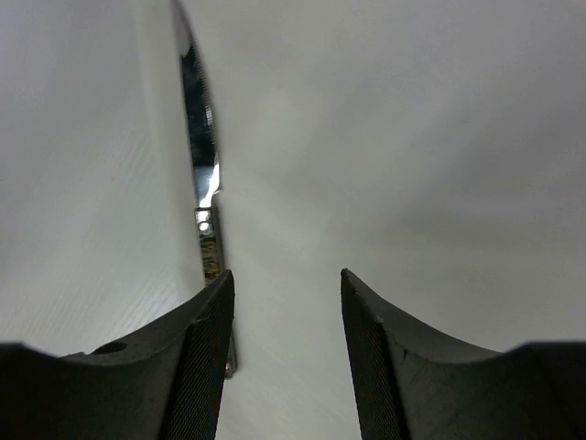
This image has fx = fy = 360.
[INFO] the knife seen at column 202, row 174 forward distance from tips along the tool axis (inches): 3.0
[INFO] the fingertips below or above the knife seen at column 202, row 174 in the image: below
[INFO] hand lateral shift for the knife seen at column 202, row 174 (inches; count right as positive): -2.0
